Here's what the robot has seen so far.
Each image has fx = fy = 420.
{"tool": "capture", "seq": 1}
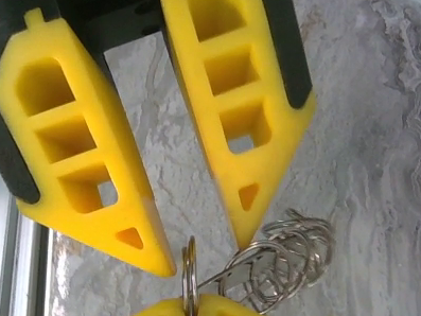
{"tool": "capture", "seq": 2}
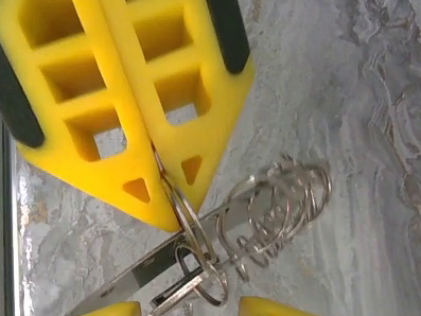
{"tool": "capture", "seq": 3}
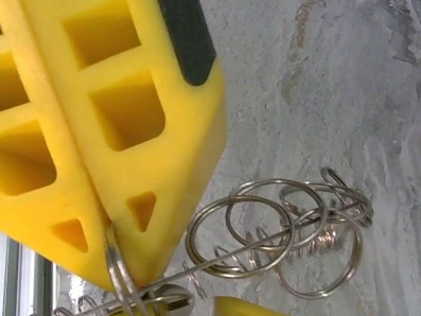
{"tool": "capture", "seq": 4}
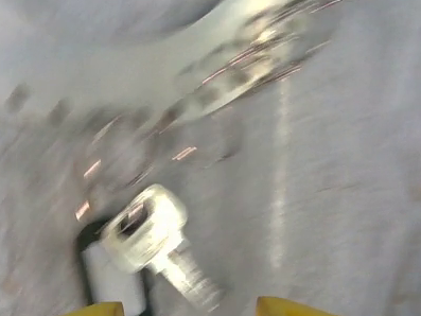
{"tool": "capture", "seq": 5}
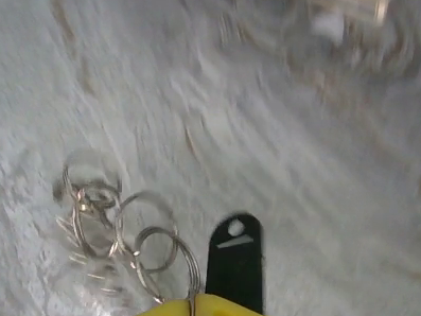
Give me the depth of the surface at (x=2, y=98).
About 31.1cm
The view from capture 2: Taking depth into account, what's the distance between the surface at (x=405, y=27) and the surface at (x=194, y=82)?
About 31.3cm
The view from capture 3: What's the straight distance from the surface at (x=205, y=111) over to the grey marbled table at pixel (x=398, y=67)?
About 28.4cm
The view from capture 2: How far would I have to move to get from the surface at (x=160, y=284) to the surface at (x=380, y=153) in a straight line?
About 17.5cm
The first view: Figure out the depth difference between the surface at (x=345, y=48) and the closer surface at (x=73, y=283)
About 9.4cm
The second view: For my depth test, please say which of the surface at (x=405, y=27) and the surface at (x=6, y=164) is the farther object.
The surface at (x=405, y=27)
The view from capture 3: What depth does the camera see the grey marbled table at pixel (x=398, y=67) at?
About 30.7cm
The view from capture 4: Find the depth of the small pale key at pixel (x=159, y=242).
About 13.7cm
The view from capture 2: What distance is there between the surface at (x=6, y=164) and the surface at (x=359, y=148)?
About 24.1cm
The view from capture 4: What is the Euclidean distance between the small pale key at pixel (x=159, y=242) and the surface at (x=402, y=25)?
About 11.8cm
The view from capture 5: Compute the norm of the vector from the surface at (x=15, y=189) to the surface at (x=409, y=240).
About 24.8cm
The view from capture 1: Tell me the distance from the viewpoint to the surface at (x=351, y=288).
About 25.6cm
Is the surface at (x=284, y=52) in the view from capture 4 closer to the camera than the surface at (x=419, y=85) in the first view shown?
Yes
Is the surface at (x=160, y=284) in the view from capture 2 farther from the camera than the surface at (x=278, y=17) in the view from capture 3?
No
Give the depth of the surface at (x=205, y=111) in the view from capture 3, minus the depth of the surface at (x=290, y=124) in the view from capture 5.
-18.0cm
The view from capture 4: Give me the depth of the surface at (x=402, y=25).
About 15.6cm
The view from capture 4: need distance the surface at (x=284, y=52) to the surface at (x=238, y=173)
About 4.3cm
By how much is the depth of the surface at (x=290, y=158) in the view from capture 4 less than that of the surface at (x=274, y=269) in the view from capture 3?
8.9cm
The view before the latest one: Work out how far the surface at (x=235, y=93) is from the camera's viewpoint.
About 13.7cm
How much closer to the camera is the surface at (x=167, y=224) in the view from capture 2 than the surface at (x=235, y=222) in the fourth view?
5.4cm
